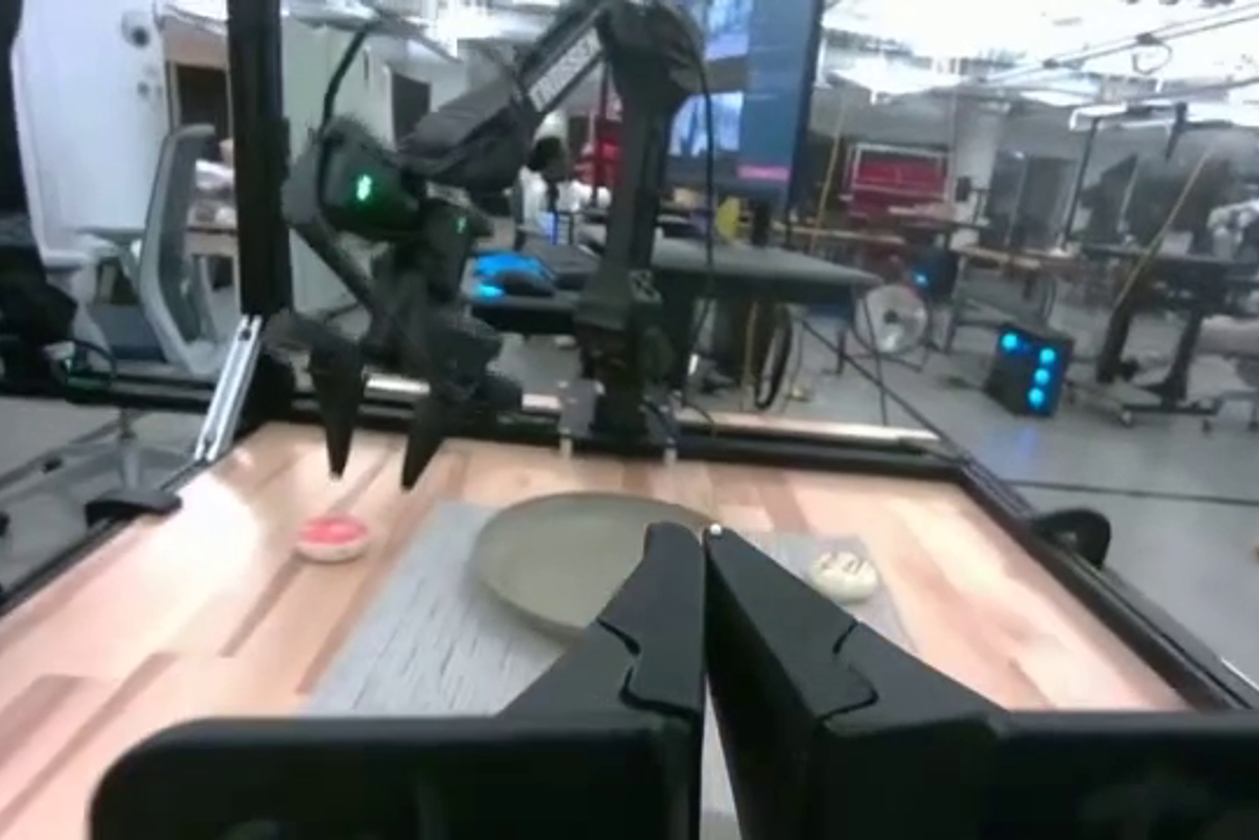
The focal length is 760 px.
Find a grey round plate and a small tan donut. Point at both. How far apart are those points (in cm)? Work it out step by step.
Grey round plate: at (560, 547), depth ~ 57.2 cm
Small tan donut: at (840, 575), depth ~ 55.1 cm
Gap in the image plane ~ 20.6 cm
Depth gap = 57.2 - 55.1 = 2.1 cm
Distance = sqrt(gap in the image plane**2 + depth gap**2) = sqrt(20.6**2 + 2.1**2) = 20.7 cm
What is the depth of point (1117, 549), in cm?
288.6
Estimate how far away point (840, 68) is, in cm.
437.3
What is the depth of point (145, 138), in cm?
331.9
